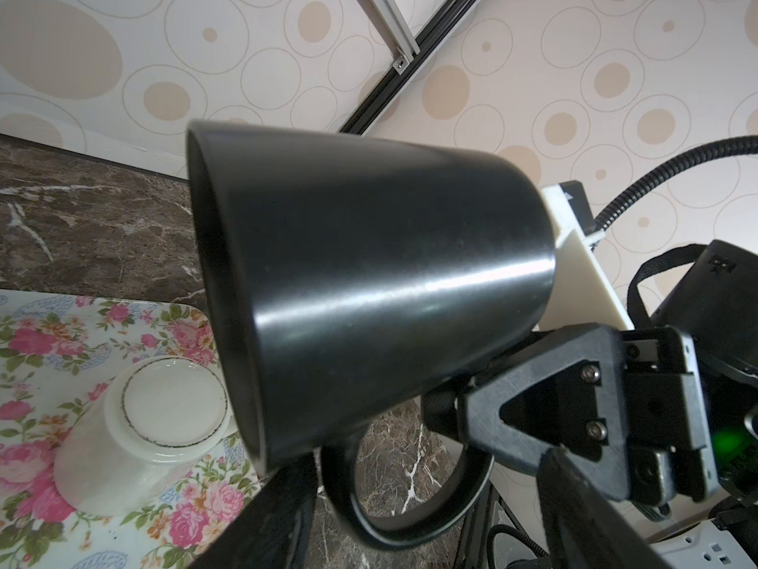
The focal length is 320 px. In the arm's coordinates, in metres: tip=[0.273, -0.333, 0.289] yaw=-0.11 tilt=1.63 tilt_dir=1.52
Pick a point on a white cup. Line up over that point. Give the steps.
White cup: pixel (156, 433)
Spot straight below the gripper: (373, 504)
Offset right in the image ≈ -0.059 m
Offset up in the image ≈ 0.100 m
Image right, in the arm's axes = (cos(yaw), sin(yaw)) = (cos(-0.11), sin(-0.11)) = (0.994, -0.110)
Image up, in the arm's axes = (-sin(yaw), cos(yaw)) = (0.110, 0.994)
Move = offset right × image right + offset up × image up = -0.059 × (0.994, -0.110) + 0.100 × (0.110, 0.994) = (-0.048, 0.106) m
Target = tip + move = (0.273, -0.333) + (-0.048, 0.106) = (0.225, -0.227) m
Distance to move = √((-0.048)² + 0.106²) = 0.116 m
Lined up before the move (within 0.02 m)? 0.116 ≥ 0.02, so no
